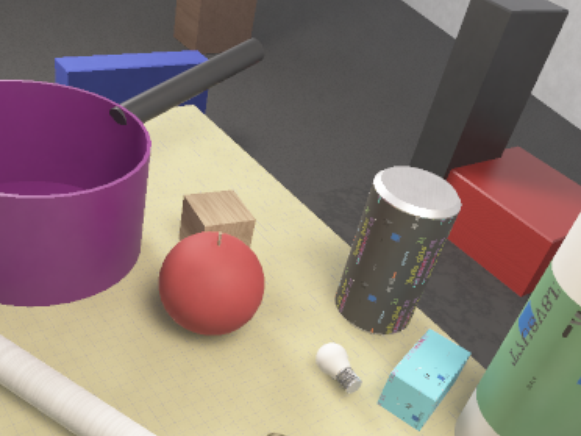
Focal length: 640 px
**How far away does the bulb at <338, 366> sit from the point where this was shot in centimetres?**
44.8 cm

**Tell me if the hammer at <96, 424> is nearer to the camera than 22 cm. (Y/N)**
N

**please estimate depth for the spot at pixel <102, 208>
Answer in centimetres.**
44.3 cm

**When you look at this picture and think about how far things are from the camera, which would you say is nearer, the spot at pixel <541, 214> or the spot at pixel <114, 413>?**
the spot at pixel <114, 413>

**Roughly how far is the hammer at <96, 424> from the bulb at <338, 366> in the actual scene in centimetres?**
17.2 cm

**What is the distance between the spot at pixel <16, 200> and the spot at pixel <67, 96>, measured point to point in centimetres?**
16.5 cm

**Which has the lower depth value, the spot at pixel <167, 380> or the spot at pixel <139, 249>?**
the spot at pixel <167, 380>

